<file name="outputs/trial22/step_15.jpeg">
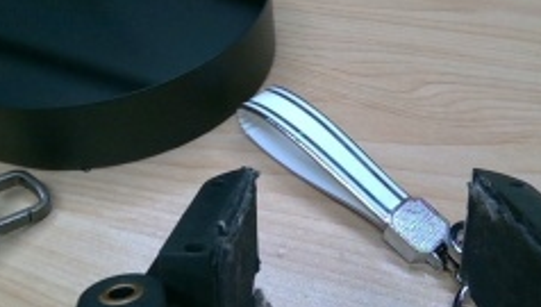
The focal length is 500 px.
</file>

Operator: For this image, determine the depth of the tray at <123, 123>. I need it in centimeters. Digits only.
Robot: 18.2
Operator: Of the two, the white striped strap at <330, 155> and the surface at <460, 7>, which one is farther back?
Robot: surface at <460, 7>
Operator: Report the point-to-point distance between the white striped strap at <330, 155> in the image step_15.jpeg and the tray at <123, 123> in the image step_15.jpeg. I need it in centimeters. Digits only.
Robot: 7.4
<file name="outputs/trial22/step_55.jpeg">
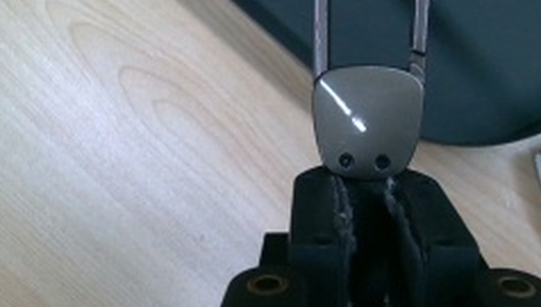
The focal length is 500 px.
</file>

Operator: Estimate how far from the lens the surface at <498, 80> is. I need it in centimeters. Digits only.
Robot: 21.5
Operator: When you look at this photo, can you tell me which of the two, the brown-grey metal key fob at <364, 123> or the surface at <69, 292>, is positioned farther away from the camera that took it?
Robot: surface at <69, 292>
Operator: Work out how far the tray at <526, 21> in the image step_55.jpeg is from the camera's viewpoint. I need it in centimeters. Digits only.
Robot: 21.3
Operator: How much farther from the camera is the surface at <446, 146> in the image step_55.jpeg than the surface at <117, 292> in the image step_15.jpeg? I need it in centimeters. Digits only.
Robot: 14.9
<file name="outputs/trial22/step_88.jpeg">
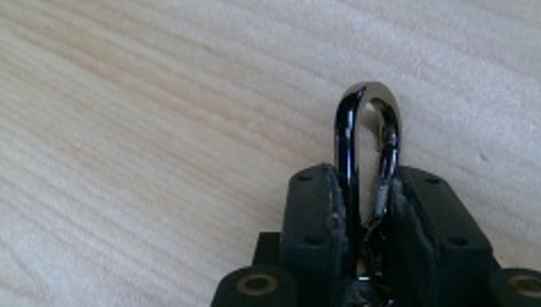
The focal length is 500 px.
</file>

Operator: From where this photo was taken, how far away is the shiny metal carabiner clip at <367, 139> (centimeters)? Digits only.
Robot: 10.4
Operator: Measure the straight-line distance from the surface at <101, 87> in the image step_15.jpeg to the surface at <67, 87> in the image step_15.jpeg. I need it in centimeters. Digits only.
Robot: 1.5
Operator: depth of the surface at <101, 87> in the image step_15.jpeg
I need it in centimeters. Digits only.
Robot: 22.7
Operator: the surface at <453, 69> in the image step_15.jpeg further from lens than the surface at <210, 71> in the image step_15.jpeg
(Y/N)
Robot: Y
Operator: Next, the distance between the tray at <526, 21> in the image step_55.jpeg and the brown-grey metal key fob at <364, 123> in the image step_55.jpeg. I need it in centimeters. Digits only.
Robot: 16.2
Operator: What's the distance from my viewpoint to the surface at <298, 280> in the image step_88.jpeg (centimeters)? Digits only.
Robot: 7.2
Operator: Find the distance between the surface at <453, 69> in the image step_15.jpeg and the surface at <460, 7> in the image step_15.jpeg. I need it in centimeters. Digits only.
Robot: 5.5
